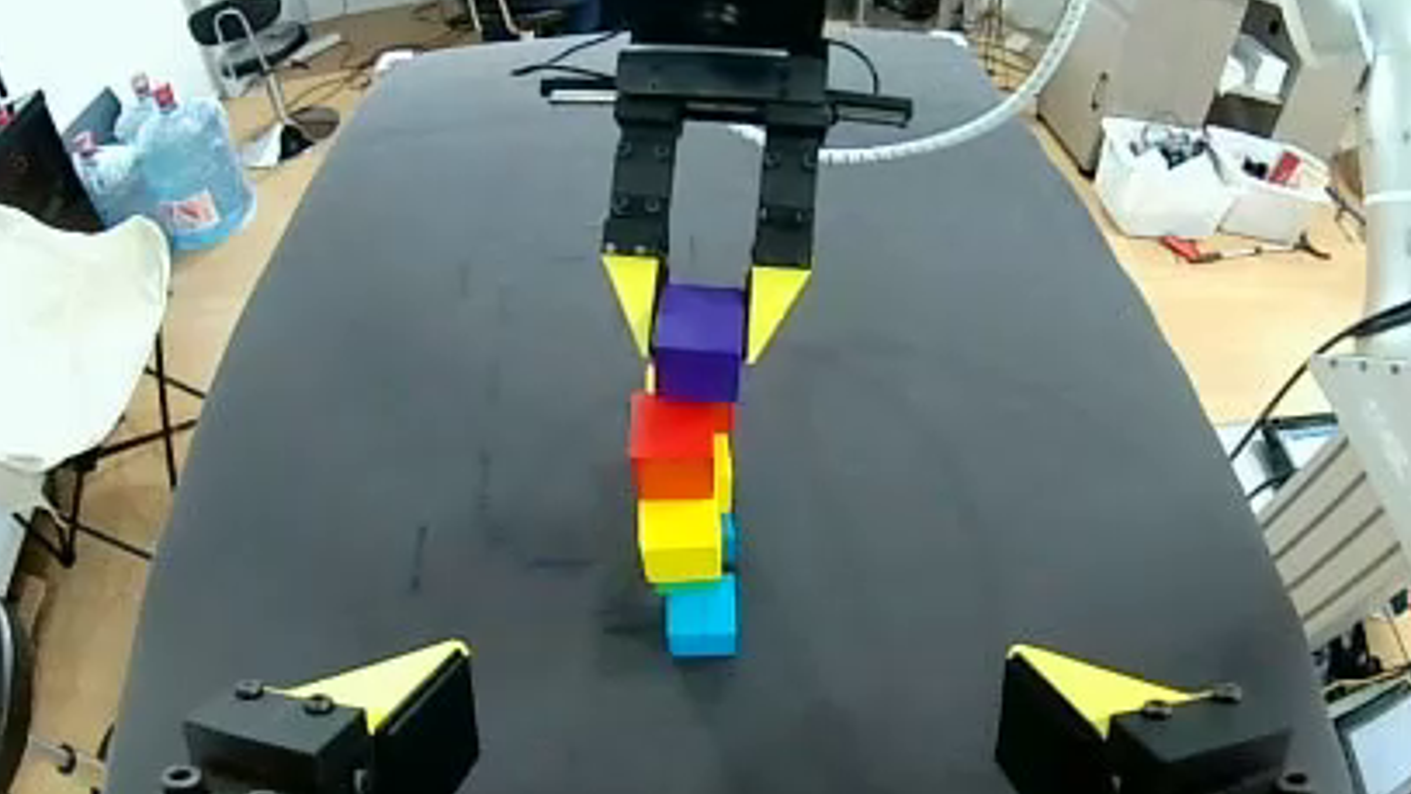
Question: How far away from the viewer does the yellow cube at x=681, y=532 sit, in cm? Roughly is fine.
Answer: 27

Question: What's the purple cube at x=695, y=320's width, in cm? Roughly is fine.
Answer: 3

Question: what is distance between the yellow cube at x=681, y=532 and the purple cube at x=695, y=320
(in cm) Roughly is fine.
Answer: 8

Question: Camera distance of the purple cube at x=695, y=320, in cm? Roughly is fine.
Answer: 25

